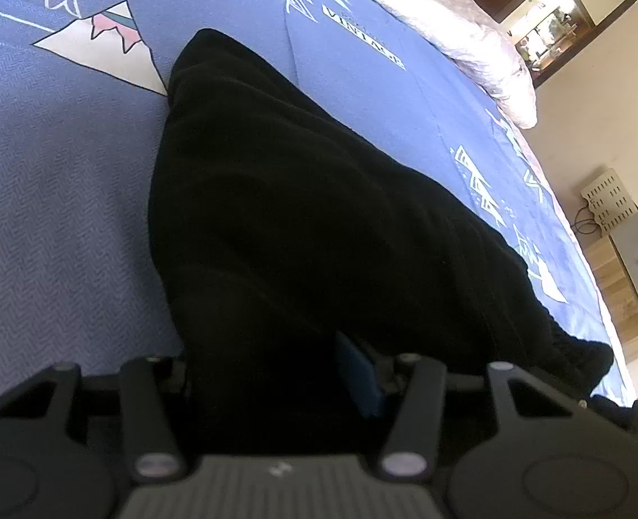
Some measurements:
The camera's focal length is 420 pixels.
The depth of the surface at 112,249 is 6 in.
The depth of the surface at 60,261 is 5 in.
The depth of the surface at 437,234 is 7 in.
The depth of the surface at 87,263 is 5 in.
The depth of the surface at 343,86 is 15 in.
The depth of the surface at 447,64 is 34 in.
